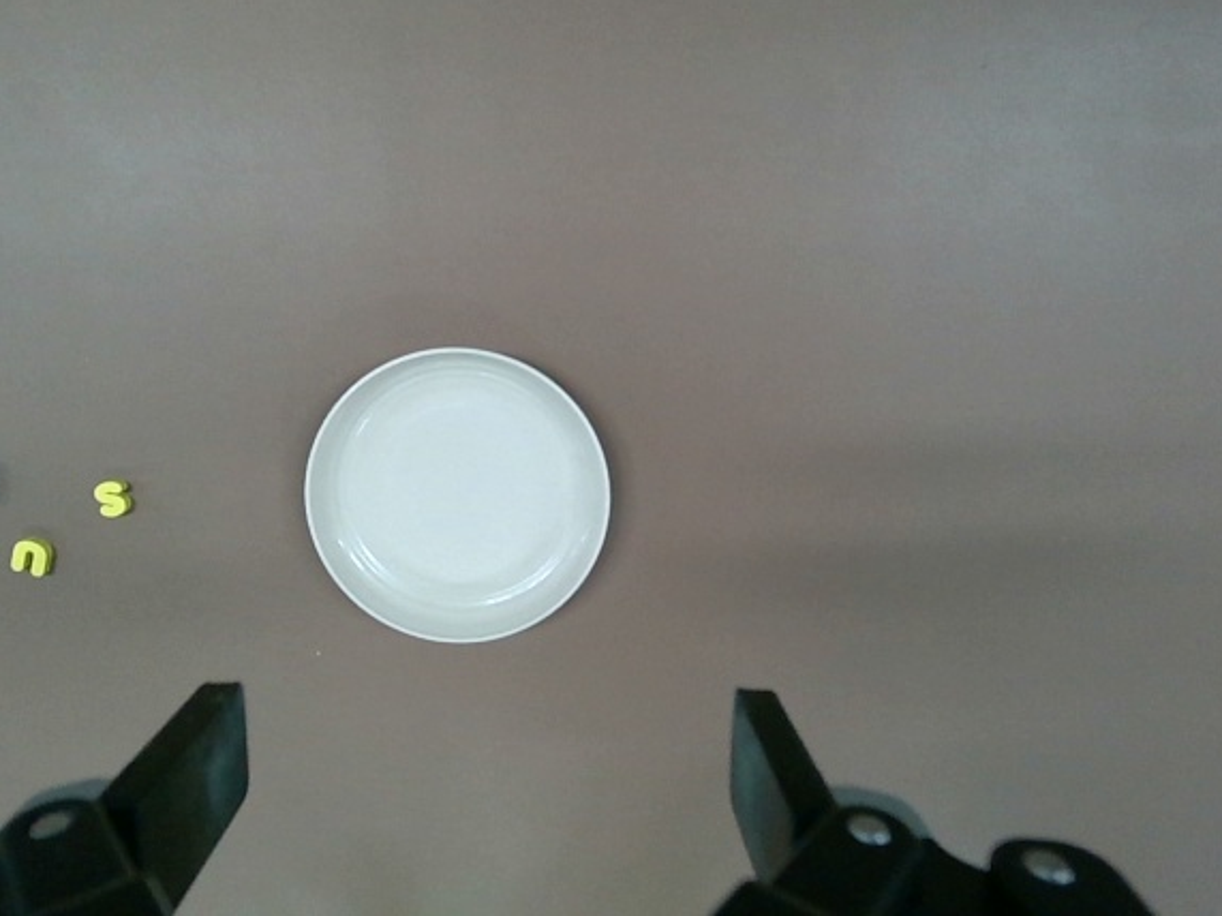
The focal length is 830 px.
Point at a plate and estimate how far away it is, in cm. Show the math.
Position in the image: (456, 497)
Edges: (304, 495), (608, 495)
Size in the image = 608 - 304 = 304 px
Actual size: about 19.9 cm
Depth = focal length * actual size / size in the image = 830 * 19.9 / 304 = 54.3 cm
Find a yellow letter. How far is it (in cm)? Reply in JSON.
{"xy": [110, 493], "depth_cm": 56.1}
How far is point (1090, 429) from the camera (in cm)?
54.9
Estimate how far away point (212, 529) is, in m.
0.571
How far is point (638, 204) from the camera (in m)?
0.531
